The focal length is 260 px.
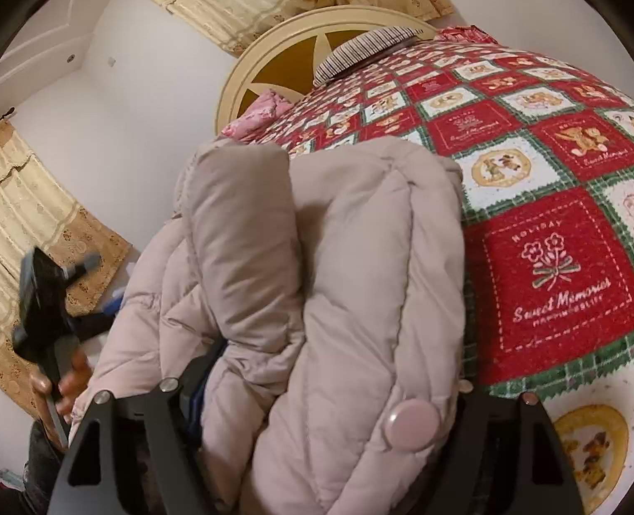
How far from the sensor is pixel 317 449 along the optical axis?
0.190 ft

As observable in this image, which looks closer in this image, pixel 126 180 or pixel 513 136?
pixel 513 136

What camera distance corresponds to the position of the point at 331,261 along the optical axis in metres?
0.09

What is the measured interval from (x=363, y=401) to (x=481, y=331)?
0.231ft

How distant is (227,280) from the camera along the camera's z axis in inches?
3.32

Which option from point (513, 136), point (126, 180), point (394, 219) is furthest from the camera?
point (126, 180)

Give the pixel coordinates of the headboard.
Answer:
(282, 49)

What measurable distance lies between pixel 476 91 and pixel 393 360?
14.15 inches

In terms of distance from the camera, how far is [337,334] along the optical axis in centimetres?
7.4

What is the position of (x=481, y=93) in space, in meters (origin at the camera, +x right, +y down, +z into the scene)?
(0.209, -0.214, 0.228)

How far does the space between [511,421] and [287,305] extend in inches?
3.41

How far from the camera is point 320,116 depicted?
24.50 inches

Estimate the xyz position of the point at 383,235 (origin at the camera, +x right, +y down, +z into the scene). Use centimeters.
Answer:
(2.1, -0.7, 8.1)

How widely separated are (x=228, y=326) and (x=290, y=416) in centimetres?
3.8

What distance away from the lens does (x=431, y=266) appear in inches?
2.82

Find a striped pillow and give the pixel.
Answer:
[365,49]

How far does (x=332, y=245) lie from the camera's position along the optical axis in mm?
92

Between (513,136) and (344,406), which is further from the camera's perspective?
(513,136)

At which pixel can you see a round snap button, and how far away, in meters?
(412, 422), 0.051 meters

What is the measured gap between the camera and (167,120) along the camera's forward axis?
161.6 cm
